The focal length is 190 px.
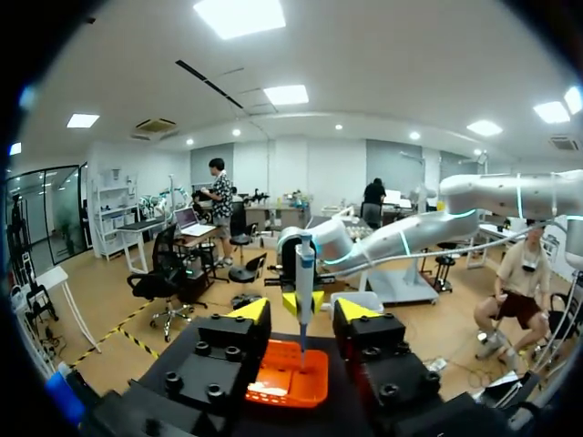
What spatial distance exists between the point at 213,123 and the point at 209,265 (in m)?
2.79

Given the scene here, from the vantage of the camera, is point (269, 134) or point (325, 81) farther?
point (269, 134)

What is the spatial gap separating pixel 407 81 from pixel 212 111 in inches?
122.33

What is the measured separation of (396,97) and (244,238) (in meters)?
3.05

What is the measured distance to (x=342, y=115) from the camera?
3.02 meters

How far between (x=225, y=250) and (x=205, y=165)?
3.77 metres

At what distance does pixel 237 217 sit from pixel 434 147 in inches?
217.98

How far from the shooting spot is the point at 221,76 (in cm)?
167.3

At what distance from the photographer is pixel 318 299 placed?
292 millimetres

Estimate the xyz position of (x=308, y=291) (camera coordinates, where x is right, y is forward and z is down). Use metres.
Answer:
(0.011, 0.270, 0.093)

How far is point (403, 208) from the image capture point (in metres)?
4.51

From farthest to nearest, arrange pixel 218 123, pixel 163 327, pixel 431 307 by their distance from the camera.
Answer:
pixel 218 123 > pixel 431 307 > pixel 163 327

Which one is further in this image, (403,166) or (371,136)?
(403,166)

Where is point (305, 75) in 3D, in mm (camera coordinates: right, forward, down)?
(61, 1851, -1895)

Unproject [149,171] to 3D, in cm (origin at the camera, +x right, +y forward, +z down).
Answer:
(-392.2, 374.2, -145.8)

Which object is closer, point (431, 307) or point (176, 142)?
point (431, 307)

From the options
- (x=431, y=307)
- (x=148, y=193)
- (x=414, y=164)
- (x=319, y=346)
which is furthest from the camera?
(x=414, y=164)

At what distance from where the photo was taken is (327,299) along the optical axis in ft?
6.53

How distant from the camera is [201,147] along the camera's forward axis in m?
5.08

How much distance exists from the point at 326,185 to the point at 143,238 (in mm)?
4928

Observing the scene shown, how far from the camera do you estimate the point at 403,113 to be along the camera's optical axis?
2.68 m

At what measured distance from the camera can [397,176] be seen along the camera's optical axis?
15.376 feet

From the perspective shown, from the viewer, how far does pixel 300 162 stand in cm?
470.7
